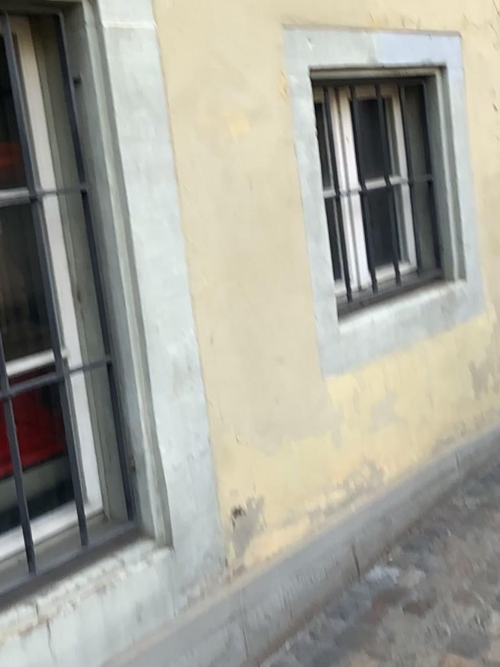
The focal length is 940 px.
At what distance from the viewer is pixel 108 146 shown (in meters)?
2.18

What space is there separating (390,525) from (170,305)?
3.88 ft

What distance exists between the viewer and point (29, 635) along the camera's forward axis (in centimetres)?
209

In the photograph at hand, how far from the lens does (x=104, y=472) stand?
7.88 ft

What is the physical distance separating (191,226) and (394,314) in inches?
38.7

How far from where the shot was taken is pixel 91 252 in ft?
7.52

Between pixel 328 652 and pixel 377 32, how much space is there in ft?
6.07

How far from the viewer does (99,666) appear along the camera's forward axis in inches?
86.5

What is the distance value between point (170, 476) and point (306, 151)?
3.39ft

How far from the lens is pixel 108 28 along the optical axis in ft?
7.04

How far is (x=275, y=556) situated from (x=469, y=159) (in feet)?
5.42

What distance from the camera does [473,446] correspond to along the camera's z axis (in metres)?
3.50

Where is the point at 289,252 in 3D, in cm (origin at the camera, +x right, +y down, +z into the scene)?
(11, -23, 264)

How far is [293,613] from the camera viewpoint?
267 centimetres

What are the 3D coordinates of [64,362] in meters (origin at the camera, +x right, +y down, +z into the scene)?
(-0.43, 0.07, 2.24)

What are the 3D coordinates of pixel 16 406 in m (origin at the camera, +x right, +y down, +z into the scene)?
(-0.60, 0.19, 2.49)

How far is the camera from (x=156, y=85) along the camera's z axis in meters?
2.27
